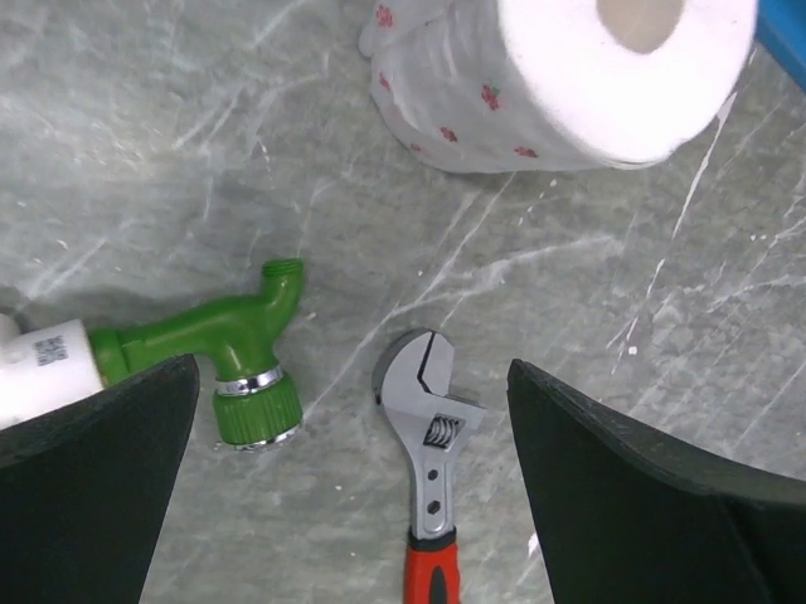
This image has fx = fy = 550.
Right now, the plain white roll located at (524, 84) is 10 centimeters from the gripper tips.
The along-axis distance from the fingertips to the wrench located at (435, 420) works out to 6 centimeters.
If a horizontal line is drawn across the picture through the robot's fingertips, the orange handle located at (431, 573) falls below it.
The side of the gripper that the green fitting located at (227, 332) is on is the left.
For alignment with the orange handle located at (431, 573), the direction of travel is right.
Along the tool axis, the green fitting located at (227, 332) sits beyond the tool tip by 6 centimeters.
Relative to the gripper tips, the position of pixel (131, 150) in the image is higher.
